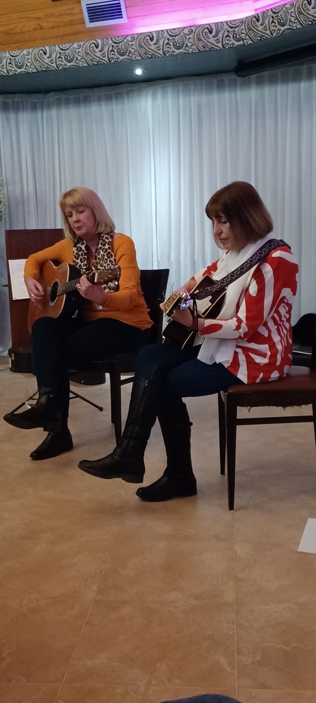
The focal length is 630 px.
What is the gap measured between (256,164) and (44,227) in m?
1.81

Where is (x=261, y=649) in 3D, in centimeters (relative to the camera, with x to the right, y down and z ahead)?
(24, 68, 144)

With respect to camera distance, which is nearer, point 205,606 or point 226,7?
point 205,606

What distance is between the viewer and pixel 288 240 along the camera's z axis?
185 inches

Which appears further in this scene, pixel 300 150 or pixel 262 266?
pixel 300 150

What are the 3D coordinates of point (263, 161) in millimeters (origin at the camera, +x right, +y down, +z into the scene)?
(778, -1403, 4688)

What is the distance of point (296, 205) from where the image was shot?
182 inches

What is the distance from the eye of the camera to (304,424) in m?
3.19

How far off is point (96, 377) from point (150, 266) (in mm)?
1231

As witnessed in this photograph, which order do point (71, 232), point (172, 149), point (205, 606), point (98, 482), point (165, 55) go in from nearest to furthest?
1. point (205, 606)
2. point (98, 482)
3. point (71, 232)
4. point (165, 55)
5. point (172, 149)

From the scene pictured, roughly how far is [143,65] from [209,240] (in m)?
1.34

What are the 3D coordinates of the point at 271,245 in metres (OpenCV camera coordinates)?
(0.38, -0.36, 2.12)

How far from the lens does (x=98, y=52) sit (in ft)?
13.5

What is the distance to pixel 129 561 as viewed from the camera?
188cm

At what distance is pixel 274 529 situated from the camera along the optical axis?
2.04 m

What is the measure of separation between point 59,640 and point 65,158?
433 centimetres

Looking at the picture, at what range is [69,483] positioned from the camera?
2516 mm

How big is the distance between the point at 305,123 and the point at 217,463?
2860 millimetres

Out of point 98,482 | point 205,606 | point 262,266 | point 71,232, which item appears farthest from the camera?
point 71,232

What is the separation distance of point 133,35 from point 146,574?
3423 mm

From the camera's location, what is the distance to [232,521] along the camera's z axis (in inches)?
83.2

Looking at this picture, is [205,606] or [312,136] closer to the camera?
[205,606]

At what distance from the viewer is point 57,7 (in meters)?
4.39
